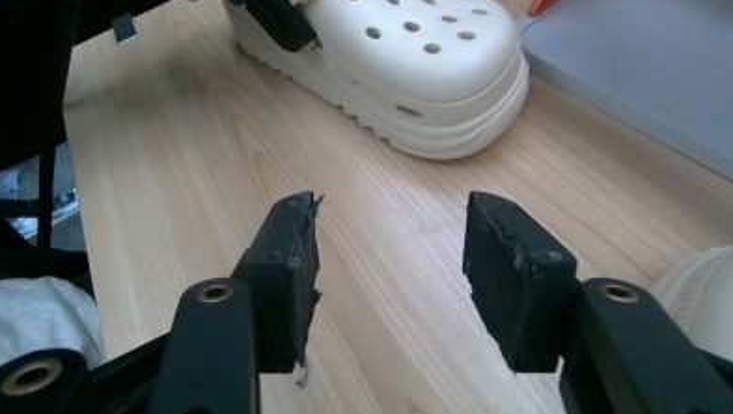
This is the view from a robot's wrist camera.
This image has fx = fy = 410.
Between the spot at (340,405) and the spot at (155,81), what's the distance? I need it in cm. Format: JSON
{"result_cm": 30.8}
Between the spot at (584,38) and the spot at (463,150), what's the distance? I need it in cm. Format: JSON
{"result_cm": 12.9}
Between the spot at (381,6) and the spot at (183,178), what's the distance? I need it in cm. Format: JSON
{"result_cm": 17.2}
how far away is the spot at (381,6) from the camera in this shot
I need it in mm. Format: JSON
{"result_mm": 227}
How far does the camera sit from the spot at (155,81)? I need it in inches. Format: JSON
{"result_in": 13.6}
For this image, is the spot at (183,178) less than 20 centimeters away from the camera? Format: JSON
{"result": false}
